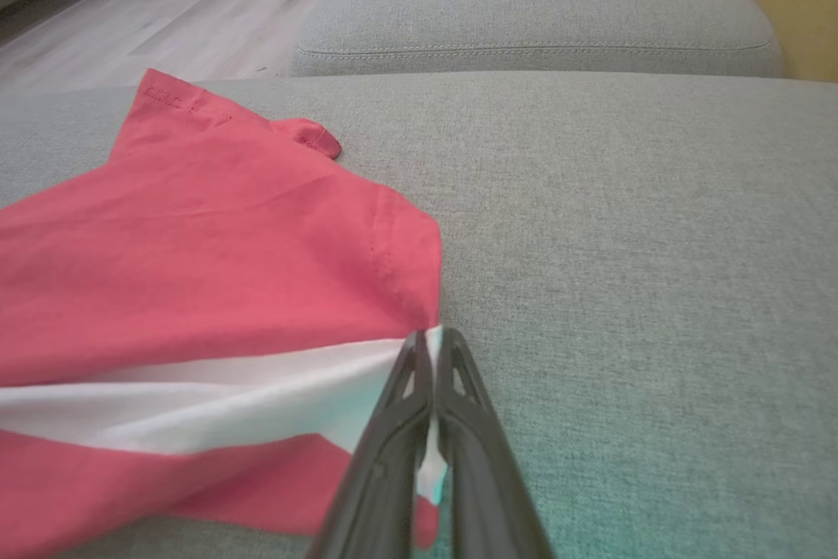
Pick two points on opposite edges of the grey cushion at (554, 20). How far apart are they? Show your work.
Real size ≈ 49.9 cm
Endpoints: (308, 20), (767, 21)
Size in the image = √((767 - 308)² + (21 - 20)²) = 459 px
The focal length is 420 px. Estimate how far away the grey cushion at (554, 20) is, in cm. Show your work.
Depth = focal length · real size / size in the image = 420 · 49.9 / 459 = 45.7 cm
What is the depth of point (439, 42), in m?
0.43
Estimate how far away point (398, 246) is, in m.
0.13
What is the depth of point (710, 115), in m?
0.24
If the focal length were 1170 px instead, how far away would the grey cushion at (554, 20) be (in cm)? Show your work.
Depth = focal length · real size / size in the image = 1170 · 49.9 / 459 = 127.2 cm
